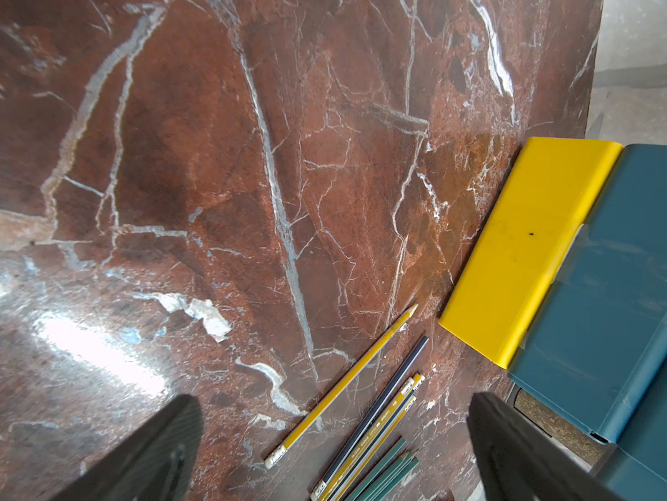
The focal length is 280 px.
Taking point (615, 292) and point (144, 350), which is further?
point (615, 292)

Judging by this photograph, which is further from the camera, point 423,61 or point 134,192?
point 423,61

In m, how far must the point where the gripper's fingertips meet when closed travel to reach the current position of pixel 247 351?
0.103

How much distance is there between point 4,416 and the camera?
0.397ft

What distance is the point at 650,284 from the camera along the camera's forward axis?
7.63 inches

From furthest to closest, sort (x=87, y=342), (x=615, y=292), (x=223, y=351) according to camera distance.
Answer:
(x=615, y=292), (x=223, y=351), (x=87, y=342)

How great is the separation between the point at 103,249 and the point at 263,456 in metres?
0.189

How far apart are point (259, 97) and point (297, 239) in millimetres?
76

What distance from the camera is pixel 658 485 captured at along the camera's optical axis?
17.4 cm

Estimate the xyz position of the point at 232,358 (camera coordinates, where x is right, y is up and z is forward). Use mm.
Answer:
(-63, -63, 176)

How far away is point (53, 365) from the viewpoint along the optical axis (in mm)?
125

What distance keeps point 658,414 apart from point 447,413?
0.285 meters

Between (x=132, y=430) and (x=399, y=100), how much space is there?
0.798 feet

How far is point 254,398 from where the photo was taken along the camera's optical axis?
197 mm

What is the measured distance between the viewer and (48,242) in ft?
0.363

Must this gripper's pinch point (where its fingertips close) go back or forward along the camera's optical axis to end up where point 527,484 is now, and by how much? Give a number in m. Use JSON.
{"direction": "back", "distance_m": 0.027}

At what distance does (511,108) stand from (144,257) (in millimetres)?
311

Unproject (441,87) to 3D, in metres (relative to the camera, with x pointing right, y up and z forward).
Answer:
(0.078, 0.110, 0.201)

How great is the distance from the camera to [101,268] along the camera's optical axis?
123 mm

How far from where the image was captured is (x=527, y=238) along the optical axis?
0.840 feet

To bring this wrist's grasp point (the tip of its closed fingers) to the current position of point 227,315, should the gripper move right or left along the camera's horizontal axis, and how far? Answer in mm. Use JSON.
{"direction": "left", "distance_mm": 63}

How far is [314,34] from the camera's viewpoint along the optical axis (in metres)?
0.141

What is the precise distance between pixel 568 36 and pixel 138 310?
419mm

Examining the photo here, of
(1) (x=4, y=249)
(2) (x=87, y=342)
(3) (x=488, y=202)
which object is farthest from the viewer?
(3) (x=488, y=202)

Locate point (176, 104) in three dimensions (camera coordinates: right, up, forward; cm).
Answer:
(-6.7, 5.8, 11.9)

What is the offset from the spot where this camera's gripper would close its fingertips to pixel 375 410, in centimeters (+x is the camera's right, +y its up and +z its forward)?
(4.3, -10.3, 19.2)
